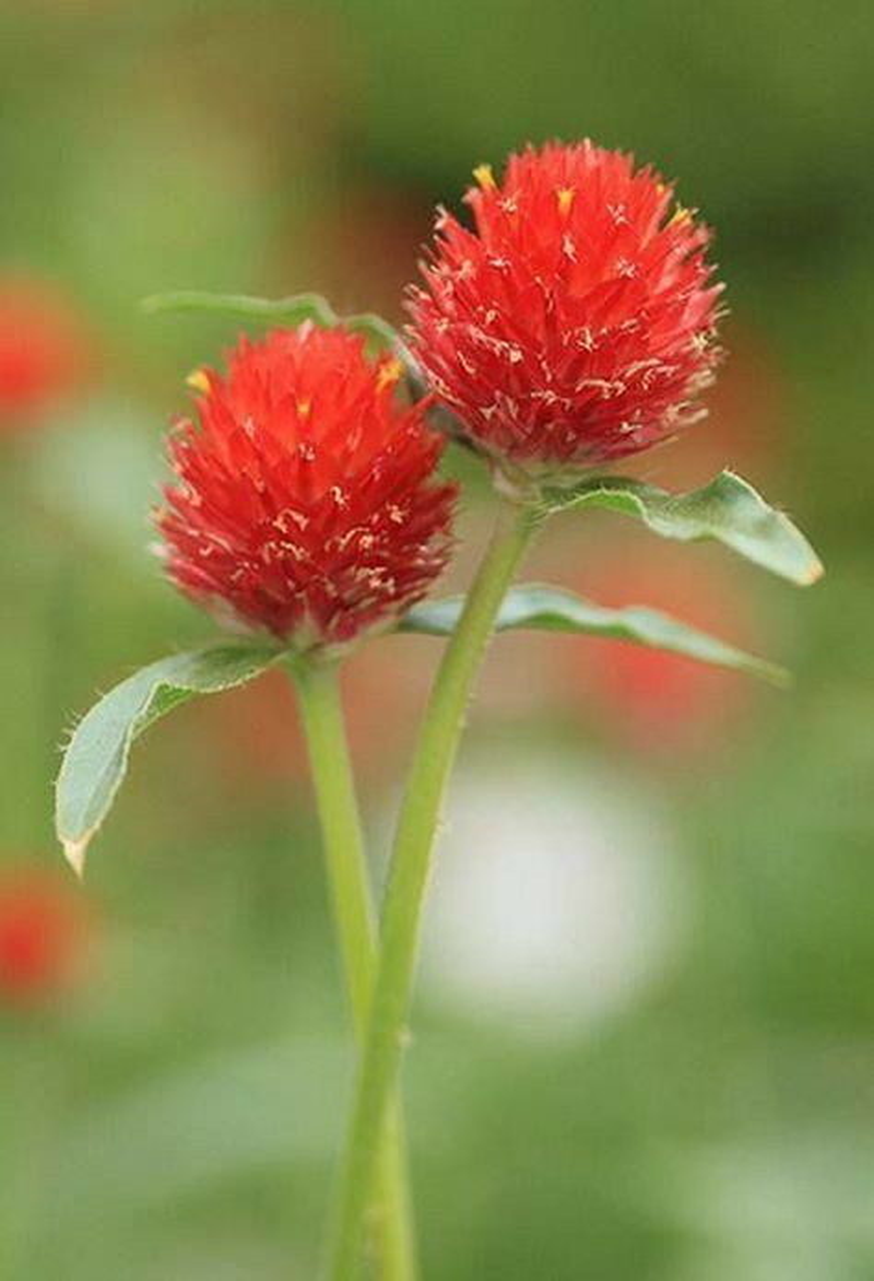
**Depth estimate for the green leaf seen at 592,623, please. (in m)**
Approx. 0.304 m

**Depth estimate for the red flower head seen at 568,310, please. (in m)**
Approx. 0.282 m

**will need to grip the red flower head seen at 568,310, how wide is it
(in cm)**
Approx. 2.2 cm

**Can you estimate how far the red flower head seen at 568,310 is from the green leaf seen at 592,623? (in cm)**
Approx. 3.1 cm

